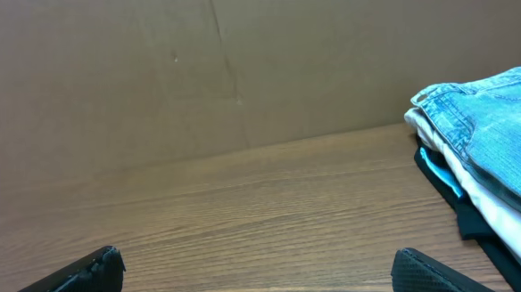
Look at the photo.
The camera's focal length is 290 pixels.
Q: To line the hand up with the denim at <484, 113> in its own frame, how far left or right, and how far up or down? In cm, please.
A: right by 27.9; down by 2.6
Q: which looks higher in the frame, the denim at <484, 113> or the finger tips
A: the denim at <484, 113>
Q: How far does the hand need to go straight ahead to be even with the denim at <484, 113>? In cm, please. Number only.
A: 27.5
